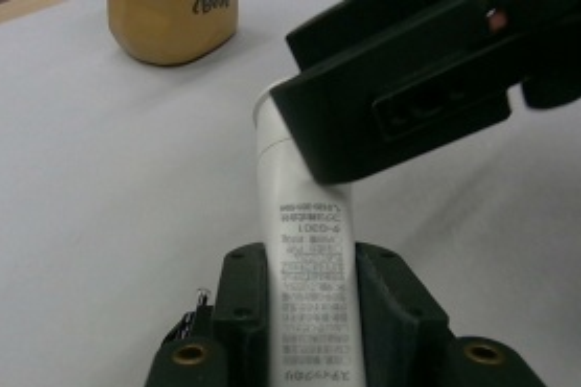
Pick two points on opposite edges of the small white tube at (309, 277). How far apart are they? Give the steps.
True size: about 1.6 cm
Edges: (271, 279), (354, 276)
Size in pixels = sqrt((354 - 271)^2 + (279 - 276)^2) = 83 px
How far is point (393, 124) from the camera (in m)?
0.088
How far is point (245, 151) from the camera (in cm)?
22.9
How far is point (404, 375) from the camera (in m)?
0.073
